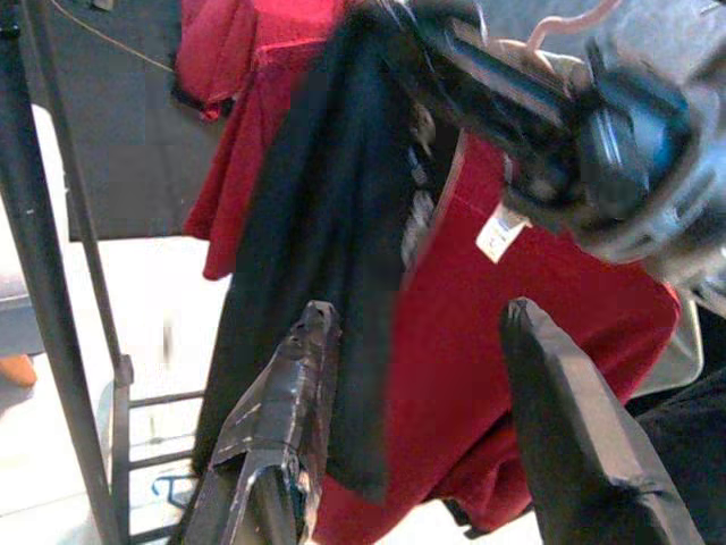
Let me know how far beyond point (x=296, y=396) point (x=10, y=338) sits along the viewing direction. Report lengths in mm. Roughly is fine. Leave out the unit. 594
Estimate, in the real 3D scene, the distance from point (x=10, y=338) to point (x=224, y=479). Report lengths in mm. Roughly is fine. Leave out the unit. 785
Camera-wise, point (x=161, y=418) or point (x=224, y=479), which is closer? point (x=224, y=479)
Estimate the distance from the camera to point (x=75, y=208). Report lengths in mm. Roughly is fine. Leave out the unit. 510
